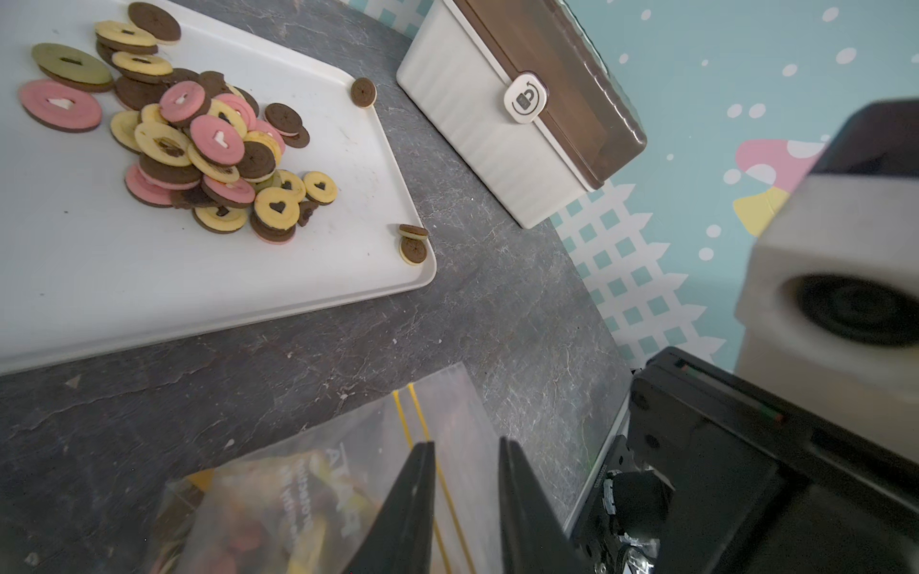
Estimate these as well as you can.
- alignment move for the white tray at (116,276)?
- 19.8 centimetres left and 0.6 centimetres up in the gripper frame.
- would 4.8 centimetres of forward travel leave the gripper short of the white tray at (116,276)
- Yes.
